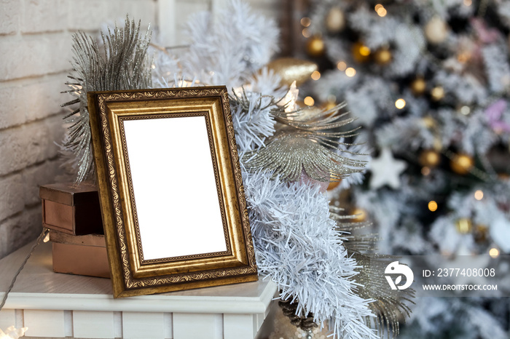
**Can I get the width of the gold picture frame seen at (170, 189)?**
0.166 m

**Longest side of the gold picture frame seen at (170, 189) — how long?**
0.236 m

